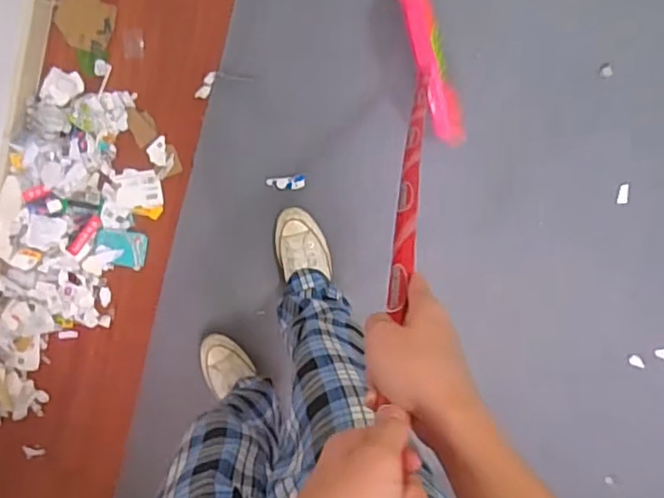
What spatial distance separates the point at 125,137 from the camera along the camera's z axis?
1.242 metres

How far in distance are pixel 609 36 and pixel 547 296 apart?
574 millimetres

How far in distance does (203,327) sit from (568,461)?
2.947 ft

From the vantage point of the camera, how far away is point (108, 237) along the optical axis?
127.6cm

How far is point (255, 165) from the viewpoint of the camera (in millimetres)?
1275

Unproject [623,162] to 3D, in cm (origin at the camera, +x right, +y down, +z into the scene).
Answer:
(61.8, -18.8, 133.4)

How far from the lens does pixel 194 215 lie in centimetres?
129.0

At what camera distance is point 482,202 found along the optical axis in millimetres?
1401

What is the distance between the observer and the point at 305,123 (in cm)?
127.8

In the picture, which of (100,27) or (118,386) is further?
(118,386)

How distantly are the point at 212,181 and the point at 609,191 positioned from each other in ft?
2.840

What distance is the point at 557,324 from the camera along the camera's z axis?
1.426 m

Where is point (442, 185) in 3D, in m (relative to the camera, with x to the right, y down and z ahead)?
(0.251, -0.149, 1.410)

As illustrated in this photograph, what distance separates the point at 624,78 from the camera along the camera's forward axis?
4.249ft

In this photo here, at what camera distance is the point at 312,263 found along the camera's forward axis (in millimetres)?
1261

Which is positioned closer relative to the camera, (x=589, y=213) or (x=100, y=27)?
(x=100, y=27)

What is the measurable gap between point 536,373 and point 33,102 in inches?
49.73

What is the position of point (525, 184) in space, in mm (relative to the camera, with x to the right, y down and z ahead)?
(428, -146, 1374)

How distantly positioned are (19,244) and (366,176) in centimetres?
75.5

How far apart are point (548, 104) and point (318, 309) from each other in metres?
0.699
